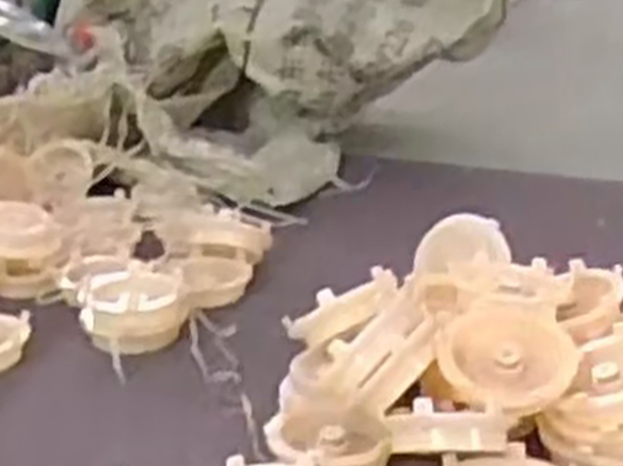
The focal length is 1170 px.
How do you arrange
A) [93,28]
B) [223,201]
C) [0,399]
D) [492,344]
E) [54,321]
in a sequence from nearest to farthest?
[492,344], [0,399], [54,321], [223,201], [93,28]

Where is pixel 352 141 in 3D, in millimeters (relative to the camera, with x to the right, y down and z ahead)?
(38, -83, 1056)

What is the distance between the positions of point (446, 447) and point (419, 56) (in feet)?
1.649

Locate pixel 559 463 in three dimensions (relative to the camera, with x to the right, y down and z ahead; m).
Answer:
(0.107, 0.099, 0.509)

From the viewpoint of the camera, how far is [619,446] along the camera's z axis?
49.6 centimetres

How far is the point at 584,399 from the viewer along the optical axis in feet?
1.612

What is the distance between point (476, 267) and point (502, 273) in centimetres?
1.4

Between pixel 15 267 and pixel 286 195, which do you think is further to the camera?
pixel 286 195

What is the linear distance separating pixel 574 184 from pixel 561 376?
0.479 metres

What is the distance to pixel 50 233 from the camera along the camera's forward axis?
711 millimetres

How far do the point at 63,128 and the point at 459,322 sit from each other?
44.9 cm

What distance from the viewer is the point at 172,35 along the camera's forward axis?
0.922 meters

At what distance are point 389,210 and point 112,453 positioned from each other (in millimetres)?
417

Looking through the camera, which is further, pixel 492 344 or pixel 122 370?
pixel 122 370

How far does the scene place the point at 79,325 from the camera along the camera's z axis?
0.662 m

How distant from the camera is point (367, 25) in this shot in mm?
918

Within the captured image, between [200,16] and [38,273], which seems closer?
[38,273]

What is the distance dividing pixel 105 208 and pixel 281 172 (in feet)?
0.452

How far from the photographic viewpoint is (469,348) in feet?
1.711

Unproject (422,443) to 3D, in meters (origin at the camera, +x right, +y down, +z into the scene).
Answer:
(0.046, 0.087, 0.488)

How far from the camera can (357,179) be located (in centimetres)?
93.7

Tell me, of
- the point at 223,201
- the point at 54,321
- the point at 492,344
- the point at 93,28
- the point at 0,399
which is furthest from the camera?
the point at 93,28

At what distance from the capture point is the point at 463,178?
0.966 metres
